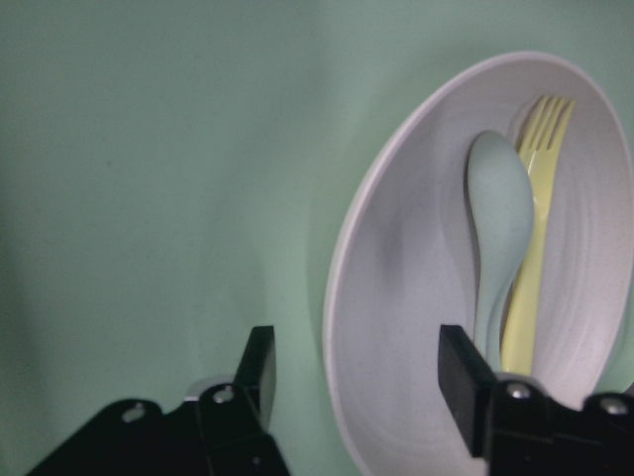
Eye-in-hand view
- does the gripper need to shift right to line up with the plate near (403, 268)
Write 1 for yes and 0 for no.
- 1
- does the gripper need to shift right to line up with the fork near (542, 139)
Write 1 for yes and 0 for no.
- 1
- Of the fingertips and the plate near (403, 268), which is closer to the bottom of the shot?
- The fingertips are closer to the bottom edge than the plate near (403, 268).
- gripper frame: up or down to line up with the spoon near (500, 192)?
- You'd move up.
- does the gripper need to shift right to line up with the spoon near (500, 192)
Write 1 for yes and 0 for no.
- 1
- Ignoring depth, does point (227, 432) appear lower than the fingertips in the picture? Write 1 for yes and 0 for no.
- 1.
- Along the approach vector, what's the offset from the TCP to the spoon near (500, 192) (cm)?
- Looks like 3.7 centimeters.
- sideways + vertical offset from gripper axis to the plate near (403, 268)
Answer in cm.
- It's 1.9 centimeters right and 2.0 centimeters up in the gripper's frame.
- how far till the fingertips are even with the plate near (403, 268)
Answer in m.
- 0.031 meters or so.
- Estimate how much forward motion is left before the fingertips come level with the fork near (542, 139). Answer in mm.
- 66 millimeters forward.
